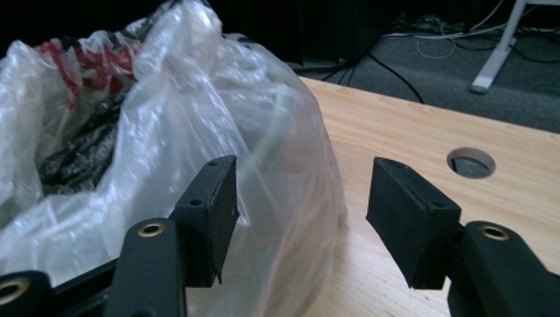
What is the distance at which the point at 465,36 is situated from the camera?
163.9 cm

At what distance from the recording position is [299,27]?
1.456 metres

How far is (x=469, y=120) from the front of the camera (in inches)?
15.03

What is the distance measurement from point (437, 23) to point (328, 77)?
0.815 meters

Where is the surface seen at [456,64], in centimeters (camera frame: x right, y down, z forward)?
(92.4, -49.3, 148.9)

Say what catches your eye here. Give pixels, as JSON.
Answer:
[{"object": "bag", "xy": [198, 99]}]

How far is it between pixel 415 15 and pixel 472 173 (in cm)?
194.3

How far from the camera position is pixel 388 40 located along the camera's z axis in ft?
5.849

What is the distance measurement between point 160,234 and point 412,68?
68.16 inches

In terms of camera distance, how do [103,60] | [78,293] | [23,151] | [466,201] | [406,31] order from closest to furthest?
[78,293] → [23,151] → [103,60] → [466,201] → [406,31]

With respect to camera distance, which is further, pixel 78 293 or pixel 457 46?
pixel 457 46

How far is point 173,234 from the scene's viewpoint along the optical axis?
0.064 m

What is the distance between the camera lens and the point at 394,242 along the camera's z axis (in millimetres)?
85

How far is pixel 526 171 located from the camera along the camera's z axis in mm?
317

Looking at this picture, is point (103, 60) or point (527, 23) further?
point (527, 23)

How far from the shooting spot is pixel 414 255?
0.075 m

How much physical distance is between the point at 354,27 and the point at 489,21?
2.528 ft

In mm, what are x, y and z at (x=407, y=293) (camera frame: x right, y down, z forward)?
(117, 125, 262)
